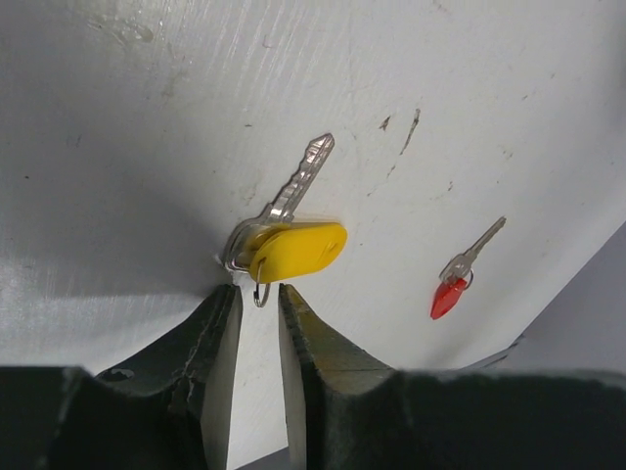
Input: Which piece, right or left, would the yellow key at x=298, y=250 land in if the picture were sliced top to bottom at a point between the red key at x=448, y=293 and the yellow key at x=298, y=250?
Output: left
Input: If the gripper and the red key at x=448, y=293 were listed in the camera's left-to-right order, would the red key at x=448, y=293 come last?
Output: yes
